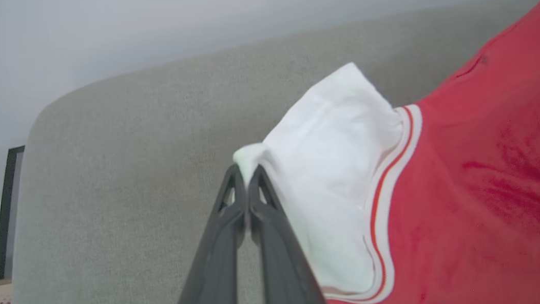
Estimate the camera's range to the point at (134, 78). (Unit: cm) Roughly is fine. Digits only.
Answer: 34
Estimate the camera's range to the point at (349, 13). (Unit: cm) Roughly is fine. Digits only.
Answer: 49
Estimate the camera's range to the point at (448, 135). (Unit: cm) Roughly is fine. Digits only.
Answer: 31
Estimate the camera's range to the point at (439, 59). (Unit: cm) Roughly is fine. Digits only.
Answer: 37
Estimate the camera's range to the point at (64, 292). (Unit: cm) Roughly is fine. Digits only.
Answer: 26
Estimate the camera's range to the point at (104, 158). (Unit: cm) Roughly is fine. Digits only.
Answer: 30
